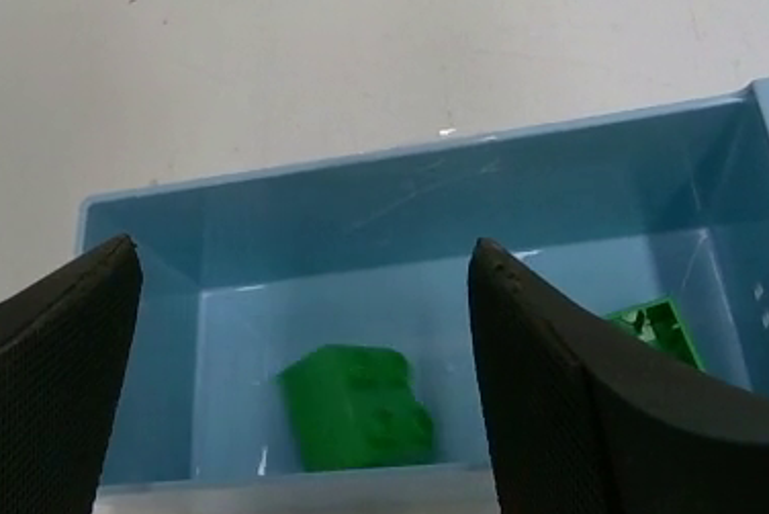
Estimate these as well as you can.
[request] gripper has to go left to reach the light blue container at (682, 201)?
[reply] No
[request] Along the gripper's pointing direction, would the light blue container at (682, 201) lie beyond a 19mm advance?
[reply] Yes
